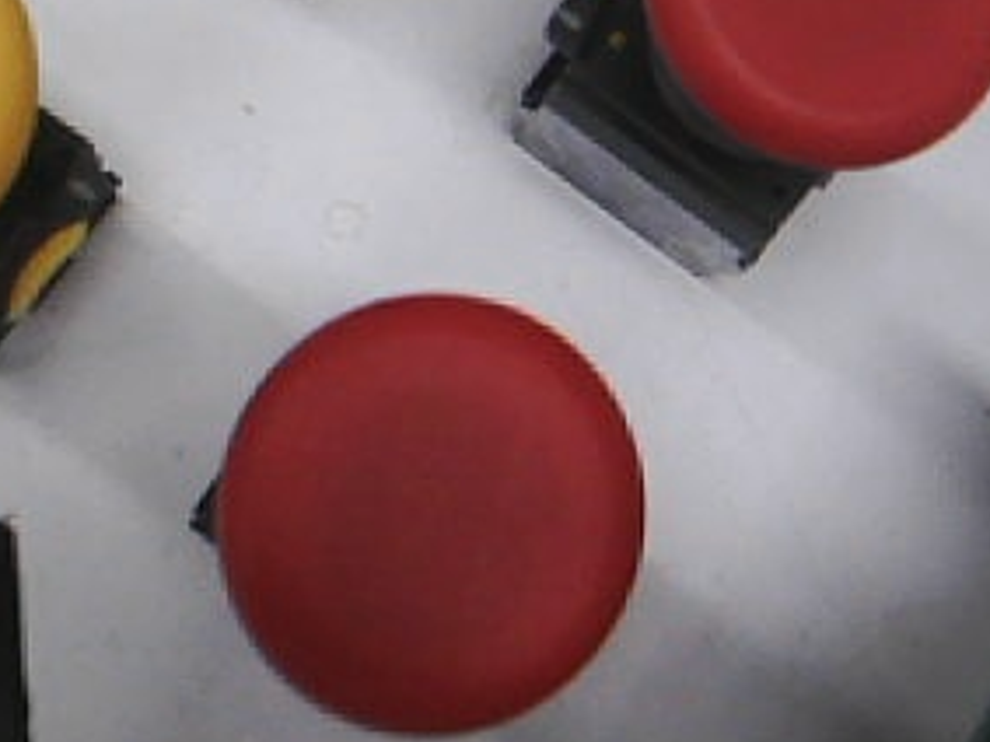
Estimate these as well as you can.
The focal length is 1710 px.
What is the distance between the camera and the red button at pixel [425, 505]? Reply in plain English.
15.2 centimetres from the camera.

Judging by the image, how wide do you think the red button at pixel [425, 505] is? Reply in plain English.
Best guess: 3.8 centimetres.

